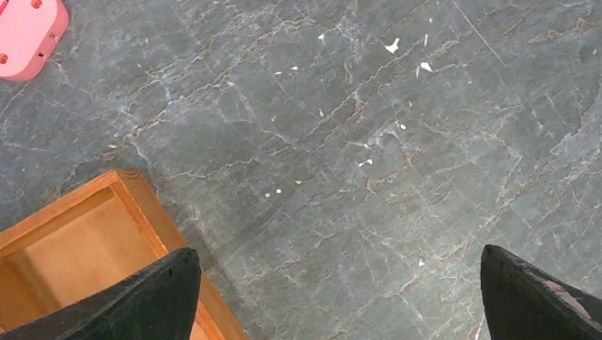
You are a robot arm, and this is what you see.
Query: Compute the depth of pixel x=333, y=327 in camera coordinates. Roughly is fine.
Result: 0.31 m
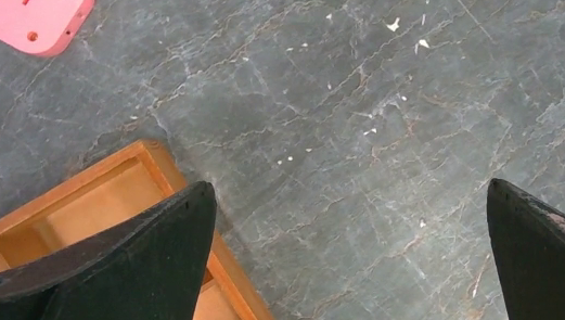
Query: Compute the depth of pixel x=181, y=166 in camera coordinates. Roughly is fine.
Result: 0.32 m
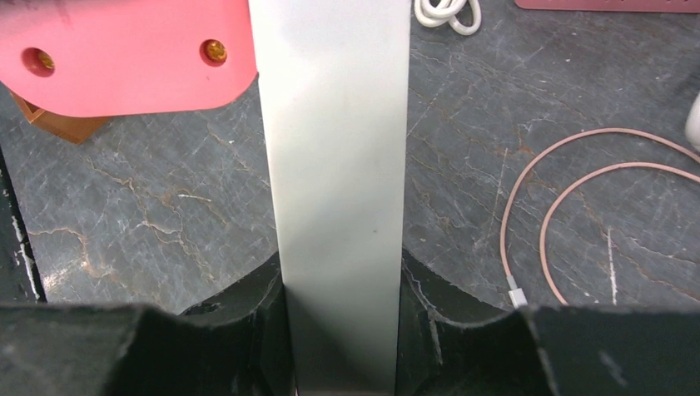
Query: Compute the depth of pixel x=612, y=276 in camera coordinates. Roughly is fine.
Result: 0.24 m
